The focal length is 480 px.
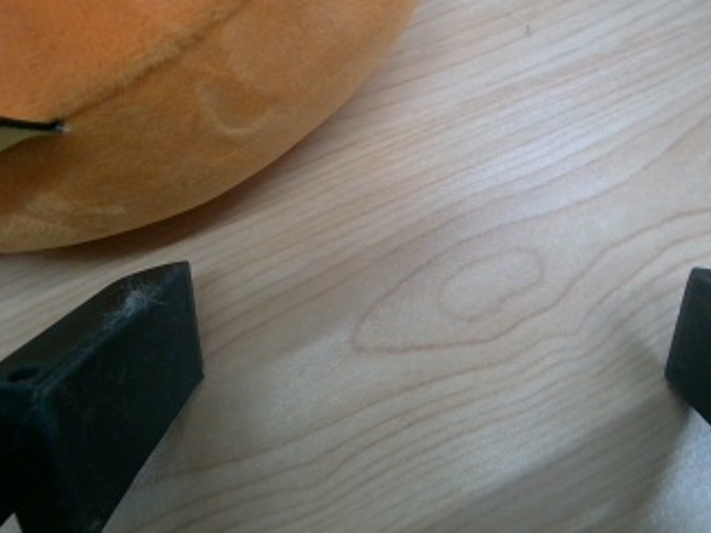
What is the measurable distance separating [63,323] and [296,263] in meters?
0.05

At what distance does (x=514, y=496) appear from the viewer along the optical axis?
0.08m

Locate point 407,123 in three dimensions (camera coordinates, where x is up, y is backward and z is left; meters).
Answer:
(0.036, -0.122, -0.013)

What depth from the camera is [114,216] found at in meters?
0.08

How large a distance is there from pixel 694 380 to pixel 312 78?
81 mm

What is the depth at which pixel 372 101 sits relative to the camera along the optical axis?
126 mm

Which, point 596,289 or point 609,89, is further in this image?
point 609,89

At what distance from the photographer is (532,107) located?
0.12m

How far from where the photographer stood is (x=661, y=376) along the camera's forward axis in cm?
9.1

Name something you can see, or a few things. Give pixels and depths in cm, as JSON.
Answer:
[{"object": "plush", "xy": [141, 101], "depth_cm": 6.7}]

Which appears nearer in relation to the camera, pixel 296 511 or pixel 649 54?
pixel 296 511

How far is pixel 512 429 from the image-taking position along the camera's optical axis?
0.292ft

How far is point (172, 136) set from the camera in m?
0.07

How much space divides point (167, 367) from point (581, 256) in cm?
8.5

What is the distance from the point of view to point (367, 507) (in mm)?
85

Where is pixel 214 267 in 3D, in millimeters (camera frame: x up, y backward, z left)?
(0, -108, 31)

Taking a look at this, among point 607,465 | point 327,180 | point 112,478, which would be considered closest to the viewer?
point 112,478

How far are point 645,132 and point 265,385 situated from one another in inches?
4.31
